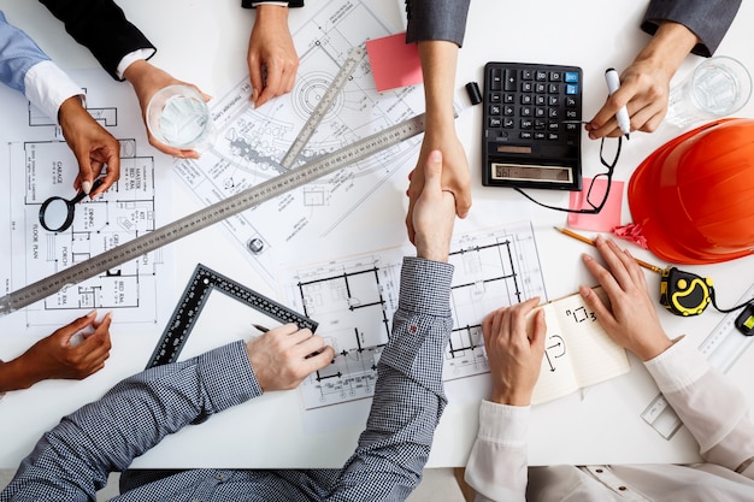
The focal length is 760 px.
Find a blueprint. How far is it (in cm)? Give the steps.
Pixel: (376, 295)
Opposite edges: (318, 334), (537, 261)
Size in the image = sqrt((537 - 318)^2 + (334 - 261)^2) = 231 px
Real size ≈ 34.9 cm
Depth = focal length * real size / size in the image = 760 * 34.9 / 231 = 114.8 cm
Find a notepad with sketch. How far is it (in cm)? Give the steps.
Pixel: (576, 349)
Opposite edges: (567, 394), (595, 288)
Size in the image = sqrt((595 - 567)^2 + (394 - 288)^2) = 110 px
Real size ≈ 16.4 cm
Depth = focal length * real size / size in the image = 760 * 16.4 / 110 = 113.3 cm
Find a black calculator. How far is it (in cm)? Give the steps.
Pixel: (532, 125)
Opposite edges: (529, 64), (535, 187)
Size in the image = sqrt((535 - 529)^2 + (187 - 64)^2) = 123 px
Real size ≈ 18.6 cm
Depth = focal length * real size / size in the image = 760 * 18.6 / 123 = 114.9 cm
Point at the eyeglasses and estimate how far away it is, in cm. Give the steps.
Pixel: (590, 196)
Opposite edges: (548, 208), (619, 155)
Size in the image = sqrt((619 - 548)^2 + (208 - 155)^2) = 89 px
Real size ≈ 13.5 cm
Depth = focal length * real size / size in the image = 760 * 13.5 / 89 = 115.3 cm
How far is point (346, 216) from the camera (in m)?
1.149
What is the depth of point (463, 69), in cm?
116.0
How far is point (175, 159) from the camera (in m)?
1.154
